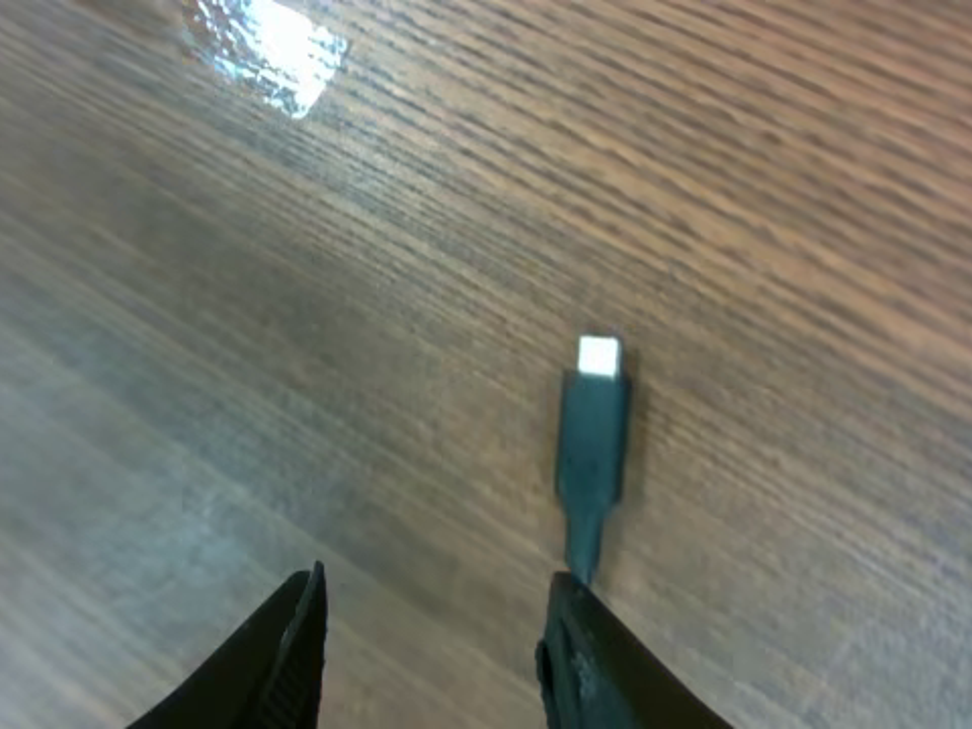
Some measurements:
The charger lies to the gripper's right.
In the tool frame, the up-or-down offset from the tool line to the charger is 0.9 cm up.
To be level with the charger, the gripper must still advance 3.1 cm.
